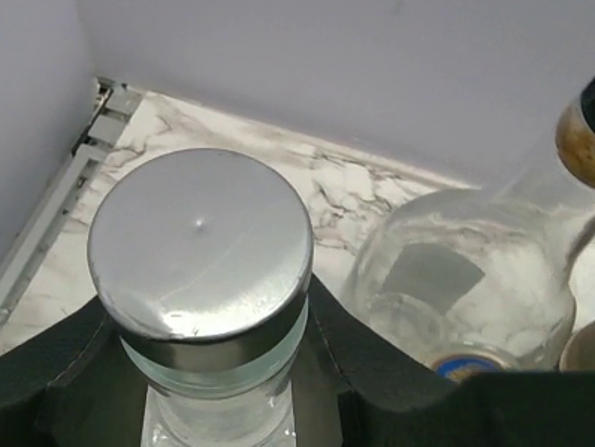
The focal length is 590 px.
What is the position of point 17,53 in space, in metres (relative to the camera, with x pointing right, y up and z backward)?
(-0.172, 0.105, -0.342)

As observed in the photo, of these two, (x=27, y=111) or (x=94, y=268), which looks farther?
(x=27, y=111)

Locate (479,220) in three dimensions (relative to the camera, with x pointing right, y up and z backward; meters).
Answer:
(0.062, 0.001, -0.206)

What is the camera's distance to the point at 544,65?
1.133 feet

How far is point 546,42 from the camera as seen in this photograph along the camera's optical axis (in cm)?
33.3

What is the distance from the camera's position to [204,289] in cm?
8.0

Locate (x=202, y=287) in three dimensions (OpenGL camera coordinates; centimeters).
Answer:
(-1.3, -0.9, -8.0)

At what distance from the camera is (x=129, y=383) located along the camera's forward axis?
0.11 m

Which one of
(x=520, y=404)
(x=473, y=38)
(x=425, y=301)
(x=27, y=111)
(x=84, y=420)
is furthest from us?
(x=27, y=111)

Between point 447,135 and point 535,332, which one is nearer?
point 535,332

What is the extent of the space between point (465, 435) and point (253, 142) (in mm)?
403

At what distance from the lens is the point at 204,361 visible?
0.08 m

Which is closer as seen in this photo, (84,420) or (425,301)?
(84,420)

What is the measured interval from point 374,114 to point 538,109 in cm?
10.5

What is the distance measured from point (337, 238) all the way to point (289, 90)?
111mm

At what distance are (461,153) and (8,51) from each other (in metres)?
0.31

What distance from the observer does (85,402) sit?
0.264ft

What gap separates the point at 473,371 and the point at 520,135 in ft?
0.74

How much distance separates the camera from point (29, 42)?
35.1 cm

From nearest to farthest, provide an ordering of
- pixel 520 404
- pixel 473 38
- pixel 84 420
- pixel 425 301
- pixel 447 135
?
pixel 520 404, pixel 84 420, pixel 425 301, pixel 473 38, pixel 447 135

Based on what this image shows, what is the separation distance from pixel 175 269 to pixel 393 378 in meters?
0.03

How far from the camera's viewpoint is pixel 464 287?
20.9 cm

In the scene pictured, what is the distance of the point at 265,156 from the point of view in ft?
1.40
